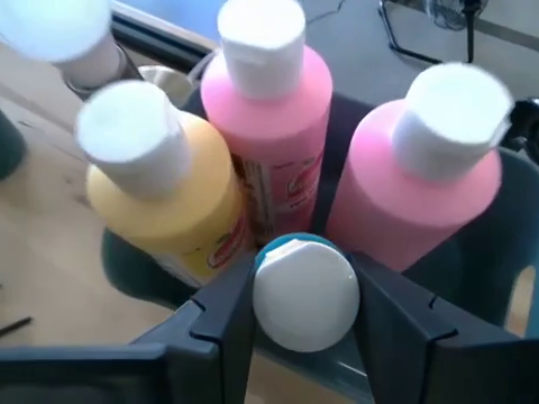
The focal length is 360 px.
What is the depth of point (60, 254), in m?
0.255
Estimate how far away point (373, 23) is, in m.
1.461
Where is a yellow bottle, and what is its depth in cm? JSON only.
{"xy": [163, 189], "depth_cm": 10.7}
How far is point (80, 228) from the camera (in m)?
0.263
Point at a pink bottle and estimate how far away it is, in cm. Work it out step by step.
Pixel: (419, 183)
Endpoints: (352, 143), (499, 187)
Size in pixels = √((499 − 352)² + (187 − 143)²) = 153 px
True size ≈ 4.9 cm
Depth = focal length × true size / size in pixels = 360 × 4.9 / 153 = 11.5 cm
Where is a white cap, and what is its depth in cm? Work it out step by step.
Pixel: (451, 125)
Endpoints: (432, 179), (474, 67)
Size in pixels = √((474 − 432)² + (179 − 67)²) = 120 px
True size ≈ 3.3 cm
Depth = focal length × true size / size in pixels = 360 × 3.3 / 120 = 9.9 cm
